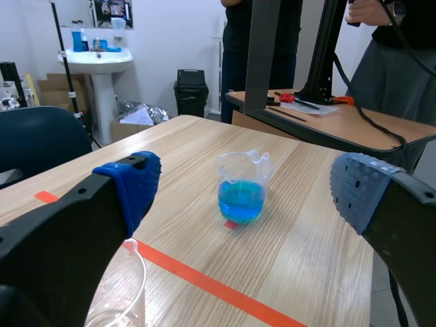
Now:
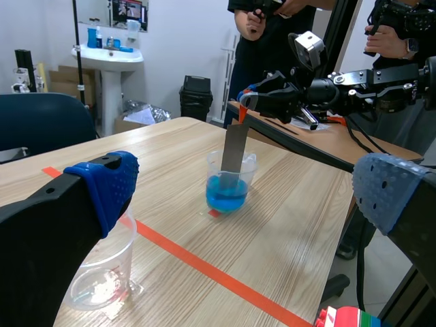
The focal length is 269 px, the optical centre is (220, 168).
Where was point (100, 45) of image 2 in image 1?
[87, 48]
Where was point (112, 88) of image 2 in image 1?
[105, 91]
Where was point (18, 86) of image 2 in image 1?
[6, 101]
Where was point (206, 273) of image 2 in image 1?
[233, 302]
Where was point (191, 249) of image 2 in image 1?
[212, 273]
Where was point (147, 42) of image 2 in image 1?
[134, 39]
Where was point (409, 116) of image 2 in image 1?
[417, 87]
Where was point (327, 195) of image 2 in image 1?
hidden
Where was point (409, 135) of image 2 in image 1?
[419, 107]
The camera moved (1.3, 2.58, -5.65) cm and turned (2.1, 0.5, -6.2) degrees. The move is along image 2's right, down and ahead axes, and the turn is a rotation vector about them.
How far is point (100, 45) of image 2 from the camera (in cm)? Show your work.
Same point in image 1: (87, 48)
Lens distortion: small
Corrected for the turn = (87, 48) rotated by (-2.1, -0.5, 6.2) degrees = (99, 46)
Shift in x = 99 - 100 = -1 px, too small to triangulate
Estimated depth ≈ 248.4 cm
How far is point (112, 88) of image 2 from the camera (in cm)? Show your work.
Same point in image 1: (105, 91)
Lens distortion: small
Corrected for the turn = (105, 91) rotated by (-2.1, -0.5, 6.2) degrees = (112, 89)
Shift in y = 89 - 88 = 1 px, too small to triangulate
Estimated depth ≈ 239.4 cm
